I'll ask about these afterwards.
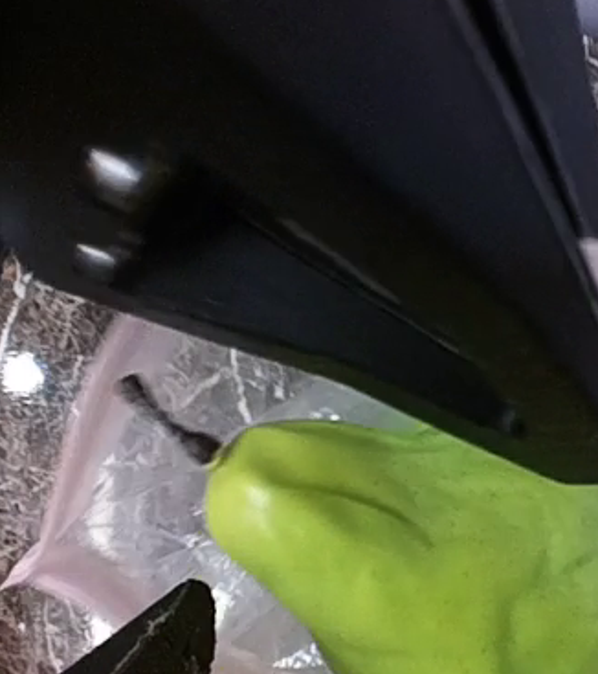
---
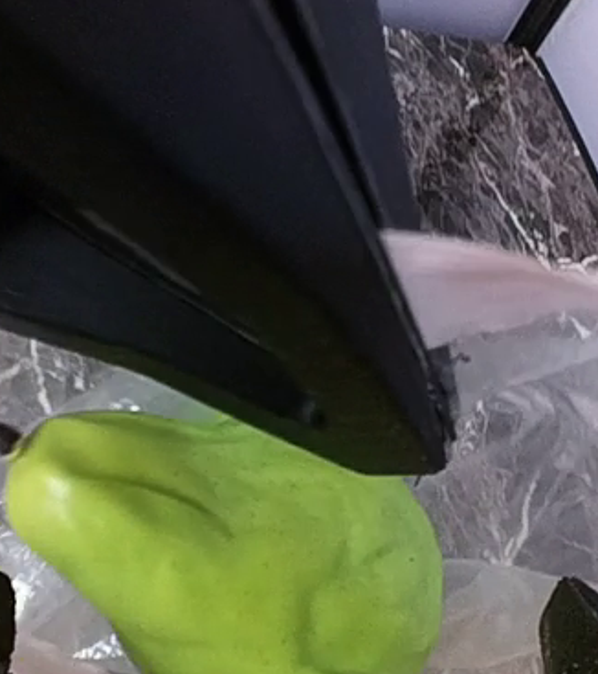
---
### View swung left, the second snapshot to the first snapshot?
yes

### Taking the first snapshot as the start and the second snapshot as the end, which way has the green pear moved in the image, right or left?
left

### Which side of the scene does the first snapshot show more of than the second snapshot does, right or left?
left

